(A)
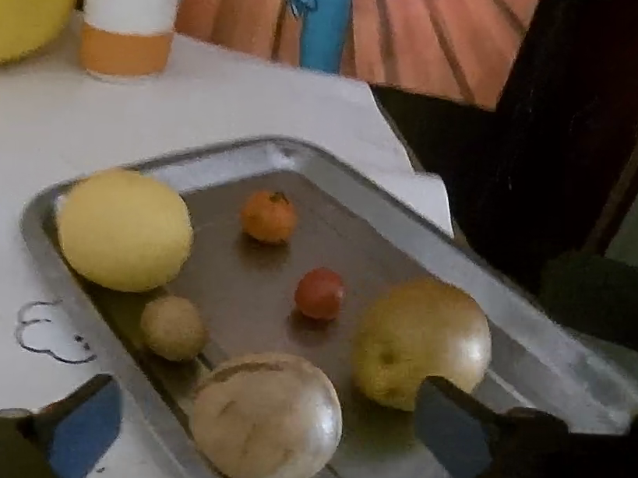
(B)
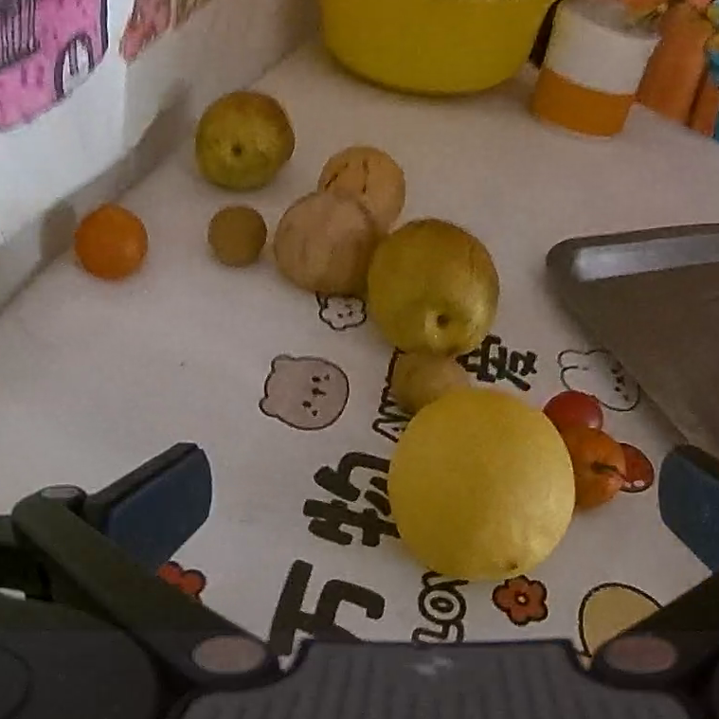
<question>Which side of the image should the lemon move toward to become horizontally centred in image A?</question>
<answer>Right</answer>
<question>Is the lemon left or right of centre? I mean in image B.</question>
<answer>Right</answer>
